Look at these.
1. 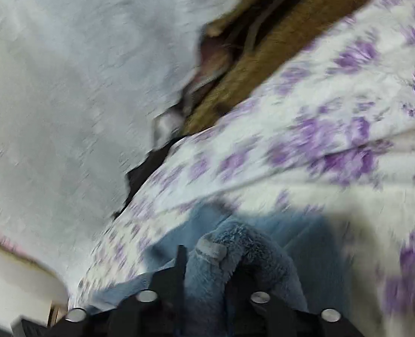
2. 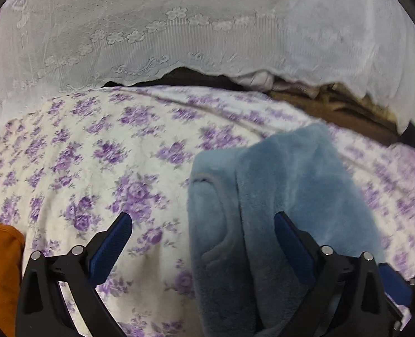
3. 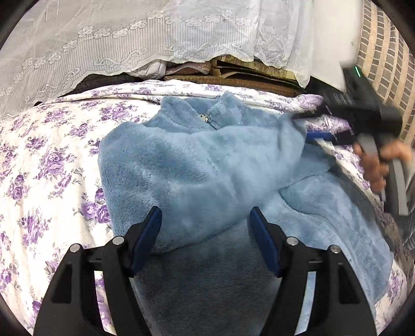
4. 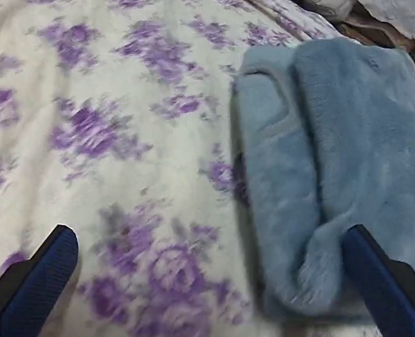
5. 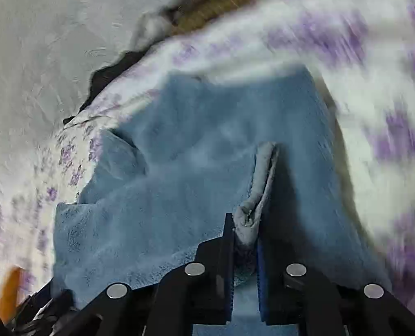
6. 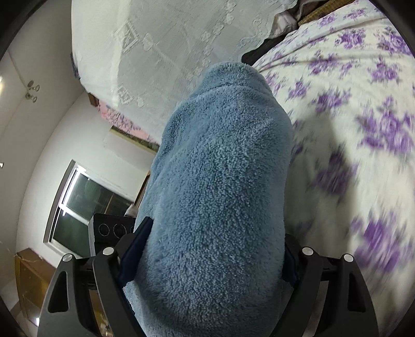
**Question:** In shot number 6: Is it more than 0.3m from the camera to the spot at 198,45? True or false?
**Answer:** true

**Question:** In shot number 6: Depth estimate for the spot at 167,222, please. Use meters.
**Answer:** 0.079m.

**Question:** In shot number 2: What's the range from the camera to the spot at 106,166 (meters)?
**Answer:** Approximately 0.208m.

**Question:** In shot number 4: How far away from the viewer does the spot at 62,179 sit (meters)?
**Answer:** I'd say 0.146m.

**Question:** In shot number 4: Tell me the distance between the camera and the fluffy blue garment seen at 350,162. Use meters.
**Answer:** 0.147m from the camera.

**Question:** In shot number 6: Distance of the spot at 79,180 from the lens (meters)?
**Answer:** The depth is 1.492m.

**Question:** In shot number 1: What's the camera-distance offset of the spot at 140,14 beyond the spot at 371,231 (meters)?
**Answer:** The spot at 140,14 is 0.188m farther back.

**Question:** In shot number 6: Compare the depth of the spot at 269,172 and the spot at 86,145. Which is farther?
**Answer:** The spot at 86,145 is the farther one.

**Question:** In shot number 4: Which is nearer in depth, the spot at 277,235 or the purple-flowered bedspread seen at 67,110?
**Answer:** The nearer one is the spot at 277,235.

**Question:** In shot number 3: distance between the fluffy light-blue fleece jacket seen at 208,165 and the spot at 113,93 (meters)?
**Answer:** The distance is about 0.299m.

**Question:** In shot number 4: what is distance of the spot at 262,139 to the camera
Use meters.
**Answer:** Close to 0.175m.

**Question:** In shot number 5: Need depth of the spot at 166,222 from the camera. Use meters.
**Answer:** That's 0.177m.

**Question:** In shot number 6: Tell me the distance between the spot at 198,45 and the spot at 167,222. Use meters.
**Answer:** Just about 0.656m.

